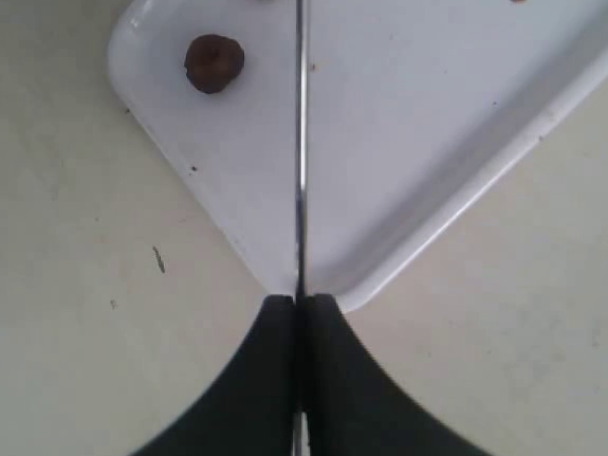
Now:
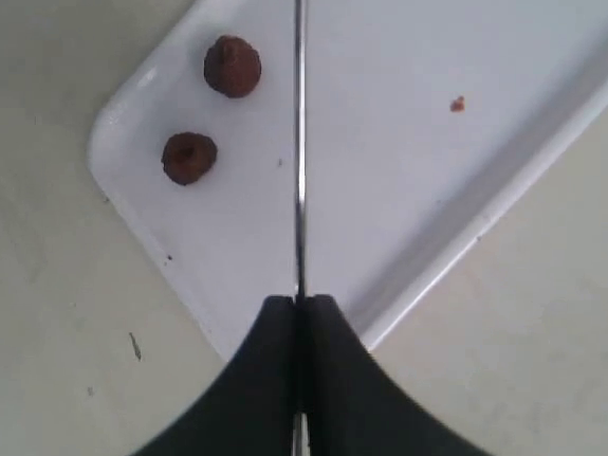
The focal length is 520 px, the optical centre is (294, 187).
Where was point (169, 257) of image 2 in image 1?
[193, 168]
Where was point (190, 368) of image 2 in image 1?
[216, 282]
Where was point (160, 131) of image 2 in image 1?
[183, 36]
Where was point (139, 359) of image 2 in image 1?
[163, 272]
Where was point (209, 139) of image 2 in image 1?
[236, 42]
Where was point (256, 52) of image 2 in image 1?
out of view
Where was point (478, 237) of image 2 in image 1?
[538, 142]
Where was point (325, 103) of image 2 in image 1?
out of view
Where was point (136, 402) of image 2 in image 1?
[161, 315]
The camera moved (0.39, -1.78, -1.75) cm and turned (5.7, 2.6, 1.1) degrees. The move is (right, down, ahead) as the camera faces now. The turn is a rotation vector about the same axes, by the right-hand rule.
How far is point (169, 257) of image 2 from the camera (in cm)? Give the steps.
Match in image 1: (193, 168)
Lens distortion: small
Corrected for the turn = (193, 168) rotated by (-5.7, -2.6, -1.1) degrees = (168, 222)
Shift in y = 222 − 257 = -35 px
Pixels from centre = 222 − 187 = 35 px
Depth = (focal length × move down − pixels from centre × move ahead) / shift = (520 × (-1.78) − 35 × (-1.75)) / (-35) = (-925.6 − (-61.25)) / (-35) = -864.35 / (-35) = 24.7 cm
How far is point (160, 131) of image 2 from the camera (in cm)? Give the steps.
Match in image 1: (183, 36)
Lens distortion: small
Corrected for the turn = (183, 36) rotated by (-5.7, -2.6, -1.1) degrees = (159, 92)
Shift in y = 92 − 131 = -39 px
Pixels from centre = 92 − 187 = -95 px
Depth = (focal length × move down − pixels from centre × move ahead) / shift = (520 × (-1.78) − (-95) × (-1.75)) / (-39) = (-925.6 − 166.25) / (-39) = -1091.85 / (-39) = 28.0 cm
